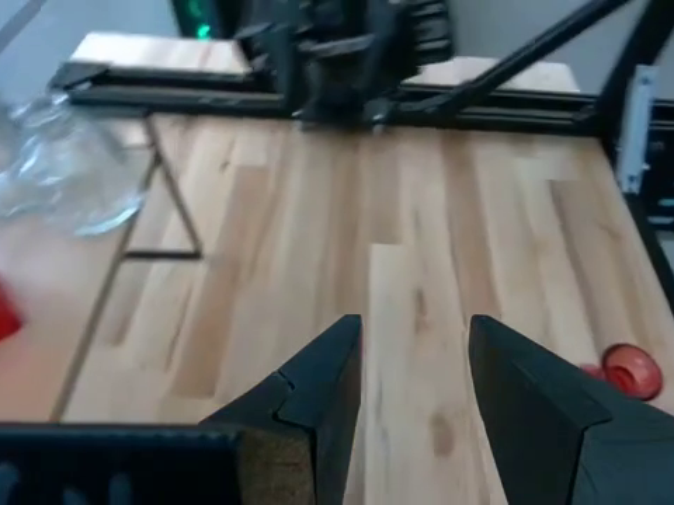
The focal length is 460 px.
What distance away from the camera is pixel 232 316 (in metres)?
0.45

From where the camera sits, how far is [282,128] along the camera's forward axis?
24.43 inches

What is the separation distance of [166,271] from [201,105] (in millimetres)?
259

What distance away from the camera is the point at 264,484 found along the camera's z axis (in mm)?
39

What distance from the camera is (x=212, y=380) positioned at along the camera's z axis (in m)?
0.41

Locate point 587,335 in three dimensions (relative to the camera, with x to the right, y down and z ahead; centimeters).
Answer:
(25.0, 8.3, 42.9)

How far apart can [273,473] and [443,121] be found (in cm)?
62.4

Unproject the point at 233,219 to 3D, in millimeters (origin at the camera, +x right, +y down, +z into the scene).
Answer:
(-114, -37, 525)

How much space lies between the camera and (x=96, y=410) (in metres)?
0.40

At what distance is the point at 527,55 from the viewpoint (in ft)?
1.73

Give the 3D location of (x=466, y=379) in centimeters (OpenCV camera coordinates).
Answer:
(11.9, 11.7, 40.6)

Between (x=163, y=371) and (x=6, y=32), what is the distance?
299.0 centimetres

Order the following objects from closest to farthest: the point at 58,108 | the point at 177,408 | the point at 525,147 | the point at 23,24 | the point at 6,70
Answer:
the point at 58,108
the point at 177,408
the point at 525,147
the point at 6,70
the point at 23,24

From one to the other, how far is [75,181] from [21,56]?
2.77 m

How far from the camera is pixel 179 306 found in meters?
0.46

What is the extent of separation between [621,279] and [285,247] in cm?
36.8

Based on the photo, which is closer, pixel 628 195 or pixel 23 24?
pixel 628 195

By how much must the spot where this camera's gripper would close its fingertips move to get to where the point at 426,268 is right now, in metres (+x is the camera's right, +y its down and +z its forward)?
(0.075, -0.003, 0.373)

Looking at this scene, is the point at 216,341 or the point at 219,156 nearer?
the point at 216,341

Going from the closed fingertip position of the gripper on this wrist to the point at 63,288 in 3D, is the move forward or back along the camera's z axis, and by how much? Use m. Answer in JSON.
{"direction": "forward", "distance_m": 0.190}

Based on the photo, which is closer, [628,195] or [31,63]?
[628,195]

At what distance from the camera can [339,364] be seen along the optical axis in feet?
0.25

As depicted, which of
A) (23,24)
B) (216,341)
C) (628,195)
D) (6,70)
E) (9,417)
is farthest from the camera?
(23,24)

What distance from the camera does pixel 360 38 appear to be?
14.55 inches

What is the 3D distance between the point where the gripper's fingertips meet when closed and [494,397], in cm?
2.5

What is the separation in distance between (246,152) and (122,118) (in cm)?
17.9

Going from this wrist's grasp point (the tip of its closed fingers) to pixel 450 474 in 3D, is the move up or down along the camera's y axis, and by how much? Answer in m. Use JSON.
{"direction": "down", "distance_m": 0.161}
